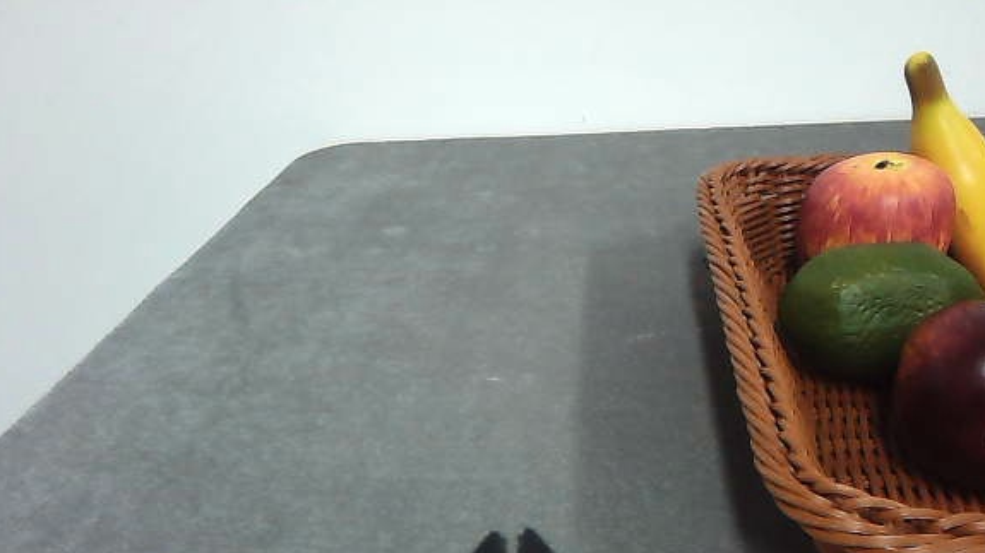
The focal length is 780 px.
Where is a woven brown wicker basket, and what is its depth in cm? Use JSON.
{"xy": [920, 550], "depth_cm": 19.9}
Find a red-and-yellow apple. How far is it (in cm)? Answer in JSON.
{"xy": [874, 196], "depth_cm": 34.8}
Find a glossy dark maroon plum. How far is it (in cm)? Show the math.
Pixel: (970, 391)
Edge pixels: (970, 302), (970, 487)
Span in the image = 487 − 302 = 185 px
Real span ≈ 6.4 cm
Depth = focal length × real span ÷ span in the image = 780 × 6.4 ÷ 185 = 27.0 cm
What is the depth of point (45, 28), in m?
0.695
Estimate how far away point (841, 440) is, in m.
0.306
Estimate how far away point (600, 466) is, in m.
0.319
